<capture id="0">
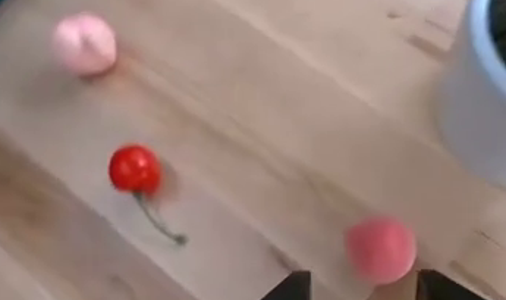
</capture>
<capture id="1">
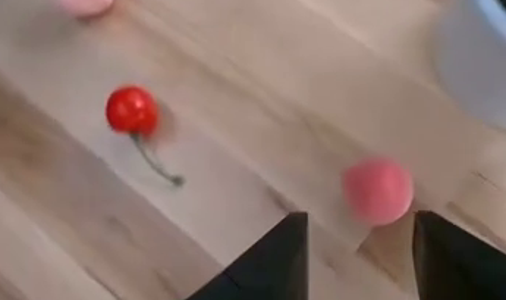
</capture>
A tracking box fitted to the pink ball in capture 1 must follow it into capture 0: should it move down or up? down
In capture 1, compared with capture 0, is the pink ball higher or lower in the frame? higher
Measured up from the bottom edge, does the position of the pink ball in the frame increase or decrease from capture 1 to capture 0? decrease
